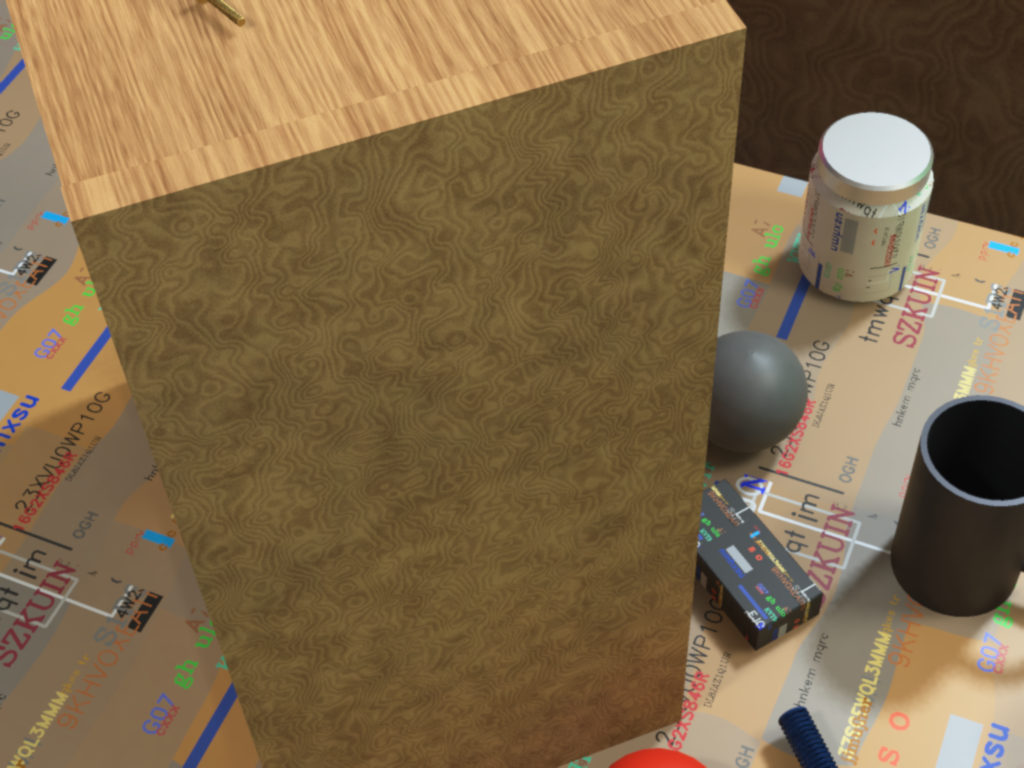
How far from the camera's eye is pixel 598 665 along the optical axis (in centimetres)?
73.8

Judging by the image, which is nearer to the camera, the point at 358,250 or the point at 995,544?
the point at 358,250

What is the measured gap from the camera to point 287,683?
65.1cm

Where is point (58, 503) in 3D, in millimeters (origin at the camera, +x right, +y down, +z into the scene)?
(-251, 66, 910)

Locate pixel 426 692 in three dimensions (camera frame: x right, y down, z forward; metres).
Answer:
(-0.036, 0.131, 0.698)

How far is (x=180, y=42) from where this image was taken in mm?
482

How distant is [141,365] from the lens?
1.599 ft

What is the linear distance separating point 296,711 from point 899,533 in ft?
1.113

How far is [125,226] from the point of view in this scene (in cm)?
44.5

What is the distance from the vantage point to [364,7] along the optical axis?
0.489 metres

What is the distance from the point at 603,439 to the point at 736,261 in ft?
1.388

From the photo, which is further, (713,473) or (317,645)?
(713,473)

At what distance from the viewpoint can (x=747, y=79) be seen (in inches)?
56.48

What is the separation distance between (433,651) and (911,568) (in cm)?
28.7

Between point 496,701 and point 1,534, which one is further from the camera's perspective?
point 1,534

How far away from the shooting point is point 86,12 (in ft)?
1.616

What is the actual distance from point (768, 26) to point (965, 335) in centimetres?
50.4
